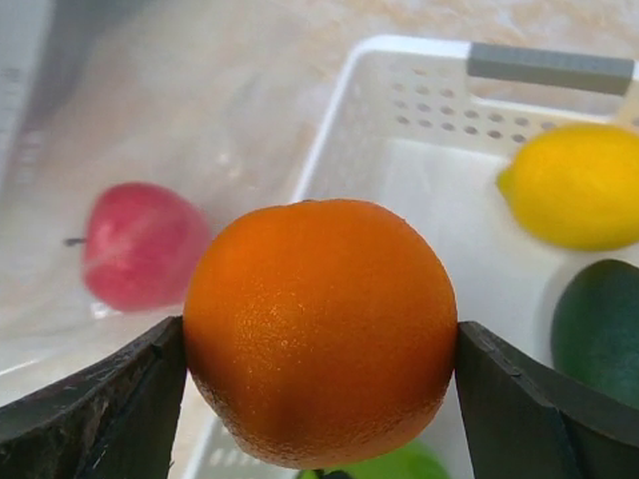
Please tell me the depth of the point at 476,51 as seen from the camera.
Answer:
273 mm
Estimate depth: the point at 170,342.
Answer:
126 mm
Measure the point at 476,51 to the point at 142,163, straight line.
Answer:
265 mm
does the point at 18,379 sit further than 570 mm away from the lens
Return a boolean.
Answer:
False
